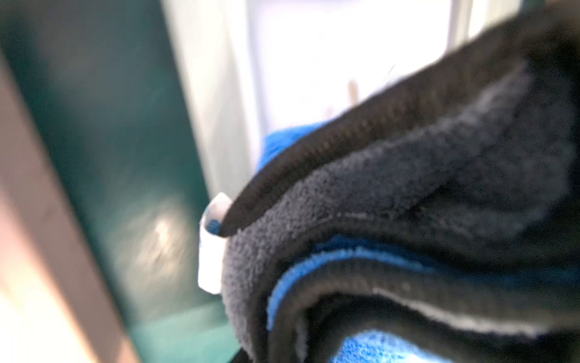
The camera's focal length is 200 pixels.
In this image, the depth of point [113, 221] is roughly 8.4 cm.
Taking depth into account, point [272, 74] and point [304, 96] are 1.7 cm apart.
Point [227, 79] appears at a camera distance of 8.1 cm.
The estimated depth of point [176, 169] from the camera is 8.5 cm.
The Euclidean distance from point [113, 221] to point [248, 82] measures 7.8 cm.
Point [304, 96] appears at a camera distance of 9.2 cm.
